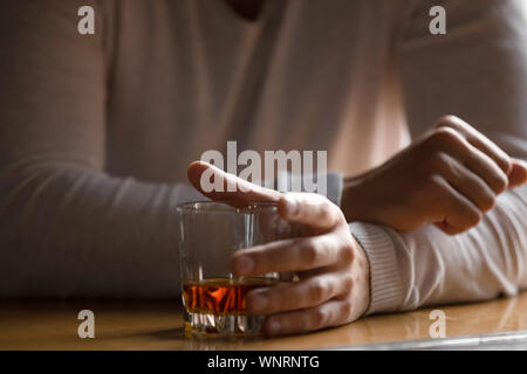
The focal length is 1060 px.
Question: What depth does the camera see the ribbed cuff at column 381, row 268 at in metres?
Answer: 0.699

